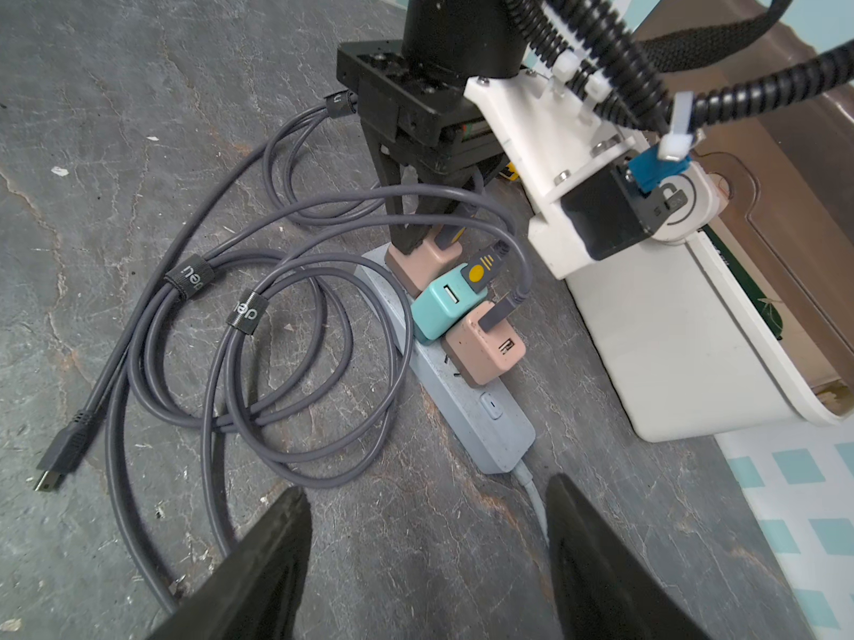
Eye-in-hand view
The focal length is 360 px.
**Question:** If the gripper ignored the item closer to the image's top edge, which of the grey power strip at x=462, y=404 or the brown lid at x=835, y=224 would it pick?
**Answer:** The grey power strip

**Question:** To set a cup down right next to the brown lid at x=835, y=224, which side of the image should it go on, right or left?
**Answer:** Right

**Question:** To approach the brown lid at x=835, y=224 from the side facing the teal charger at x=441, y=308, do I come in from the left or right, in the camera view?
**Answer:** Left

